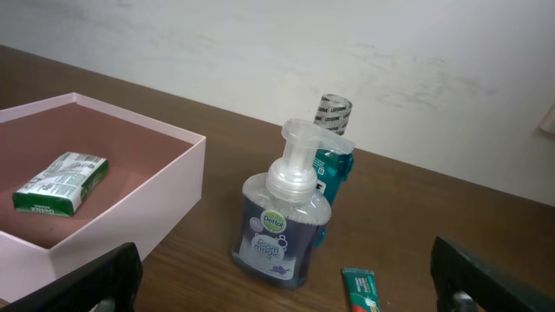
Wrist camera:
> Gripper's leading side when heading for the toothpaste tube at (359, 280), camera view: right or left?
right
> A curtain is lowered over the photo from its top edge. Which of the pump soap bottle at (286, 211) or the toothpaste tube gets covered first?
the pump soap bottle
